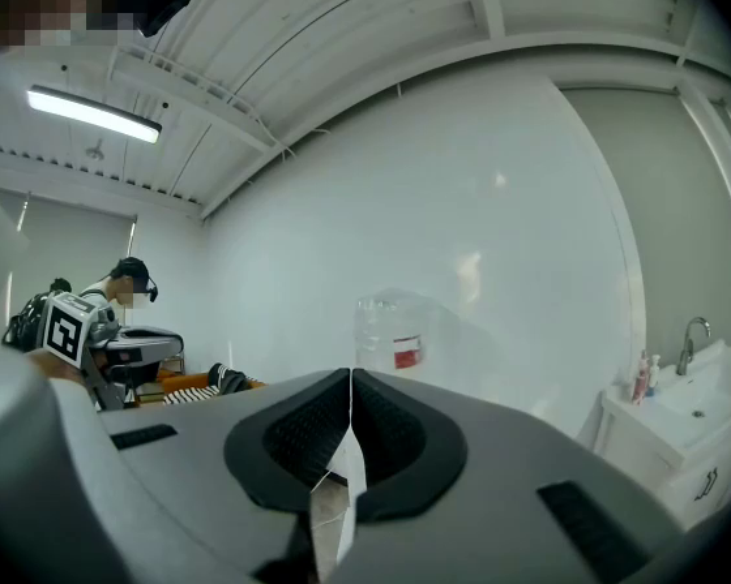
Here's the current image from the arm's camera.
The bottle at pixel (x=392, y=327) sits 0.64 m from the camera.
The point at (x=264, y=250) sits 1.53 m from the camera.
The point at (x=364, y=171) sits 1.08 m from the camera.
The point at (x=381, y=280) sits 1.01 m from the camera.
